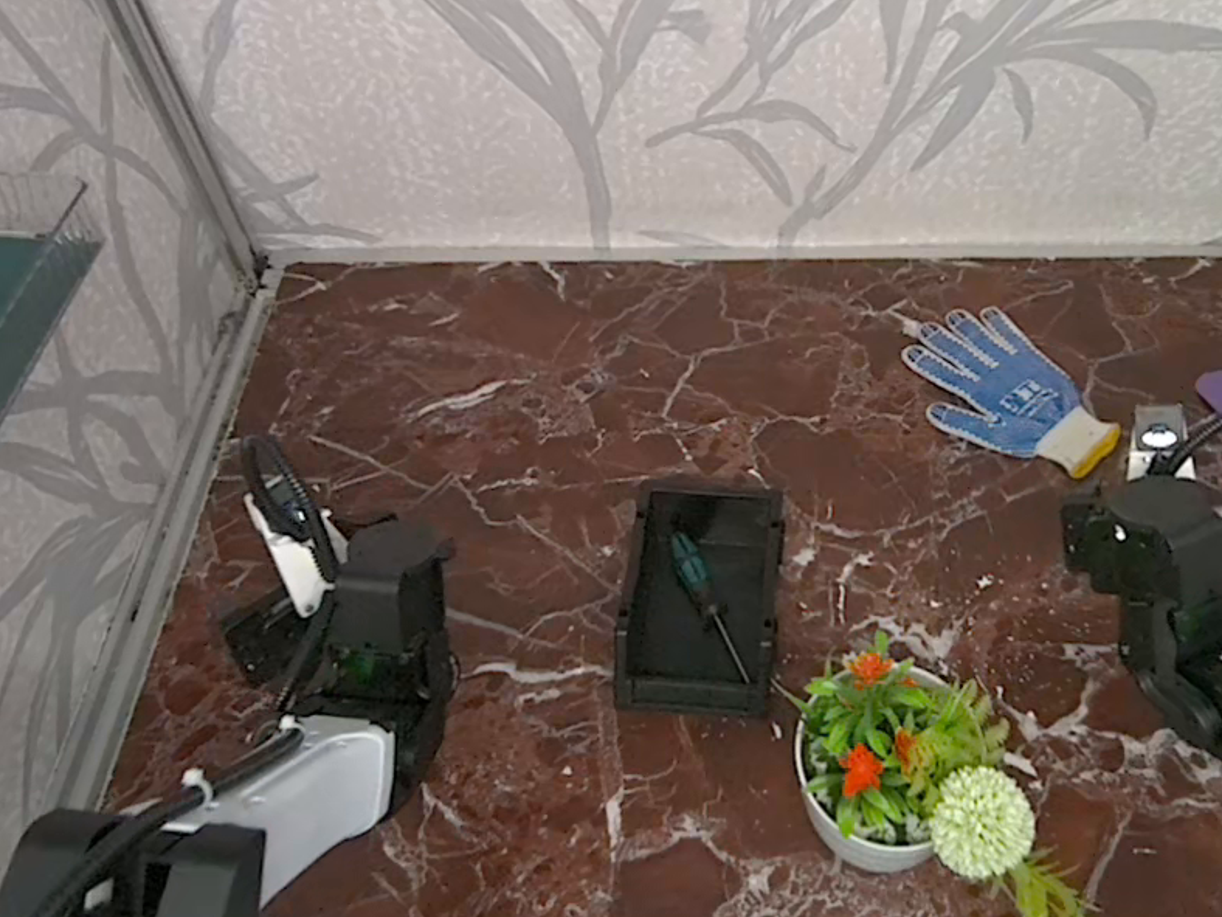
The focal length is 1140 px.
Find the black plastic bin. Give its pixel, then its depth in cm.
(698, 622), 96.0 cm
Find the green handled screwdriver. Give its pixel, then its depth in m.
(684, 554), 0.978 m
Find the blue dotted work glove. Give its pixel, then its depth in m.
(1019, 407), 1.107 m
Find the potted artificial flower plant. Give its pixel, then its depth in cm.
(906, 762), 70.1 cm
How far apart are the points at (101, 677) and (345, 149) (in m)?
0.540
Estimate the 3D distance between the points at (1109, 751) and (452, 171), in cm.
83.2
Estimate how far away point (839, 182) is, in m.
1.215
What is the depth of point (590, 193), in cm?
121.7
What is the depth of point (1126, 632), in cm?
71.7
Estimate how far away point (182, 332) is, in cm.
116.4
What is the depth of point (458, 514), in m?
1.037
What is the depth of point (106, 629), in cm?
101.3
